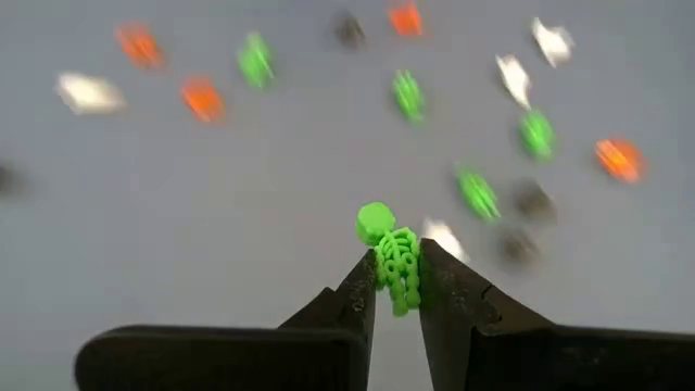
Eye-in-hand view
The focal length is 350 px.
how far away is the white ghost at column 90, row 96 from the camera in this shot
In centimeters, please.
Roughly 25.0 centimeters.
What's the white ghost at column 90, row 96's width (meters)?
roughly 0.027 meters
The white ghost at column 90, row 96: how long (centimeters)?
It's 4.4 centimeters long.
